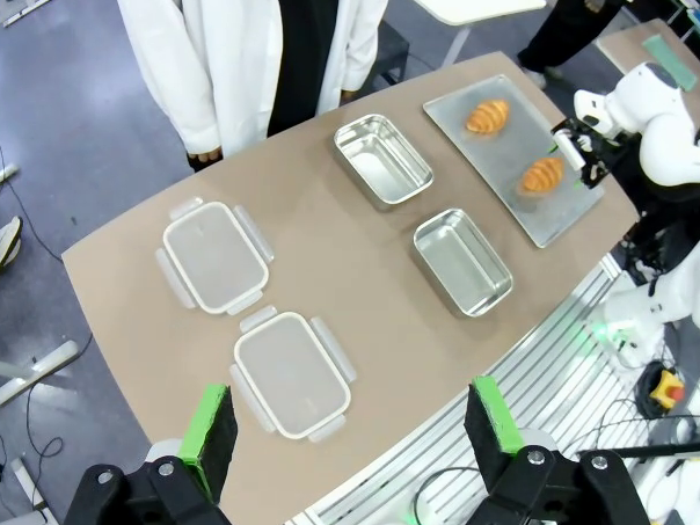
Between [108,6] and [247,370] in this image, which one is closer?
[247,370]

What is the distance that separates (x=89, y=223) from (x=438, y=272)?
1458 millimetres

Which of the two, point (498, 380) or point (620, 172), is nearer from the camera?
point (498, 380)

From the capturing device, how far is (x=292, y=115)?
33.65 inches

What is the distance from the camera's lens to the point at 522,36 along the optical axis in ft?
8.416

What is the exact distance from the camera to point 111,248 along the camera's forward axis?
2.185ft

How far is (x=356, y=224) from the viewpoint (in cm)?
76.3

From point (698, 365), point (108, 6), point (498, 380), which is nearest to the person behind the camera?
point (498, 380)

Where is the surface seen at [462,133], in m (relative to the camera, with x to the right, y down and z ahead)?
(0.253, -0.290, 0.893)

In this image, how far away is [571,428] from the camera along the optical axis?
2.758 ft

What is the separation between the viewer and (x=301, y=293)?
2.292 ft

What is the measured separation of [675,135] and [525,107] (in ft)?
1.612

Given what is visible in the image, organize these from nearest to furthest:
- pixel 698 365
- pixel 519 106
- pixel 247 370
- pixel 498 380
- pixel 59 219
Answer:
pixel 247 370, pixel 498 380, pixel 519 106, pixel 59 219, pixel 698 365

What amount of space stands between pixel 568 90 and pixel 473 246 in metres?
2.387

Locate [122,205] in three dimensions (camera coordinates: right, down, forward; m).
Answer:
(-0.939, -0.240, 1.556)

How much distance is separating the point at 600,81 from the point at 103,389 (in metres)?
3.590

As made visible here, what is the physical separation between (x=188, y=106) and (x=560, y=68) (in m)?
2.641

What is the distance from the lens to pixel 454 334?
722 mm

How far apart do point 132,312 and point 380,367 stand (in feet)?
1.398

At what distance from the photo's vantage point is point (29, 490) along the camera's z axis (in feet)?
3.489

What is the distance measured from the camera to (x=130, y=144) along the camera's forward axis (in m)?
1.660

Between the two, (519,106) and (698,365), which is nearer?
(519,106)

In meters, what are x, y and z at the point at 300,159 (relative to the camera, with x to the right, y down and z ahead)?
(-0.095, -0.199, 0.790)
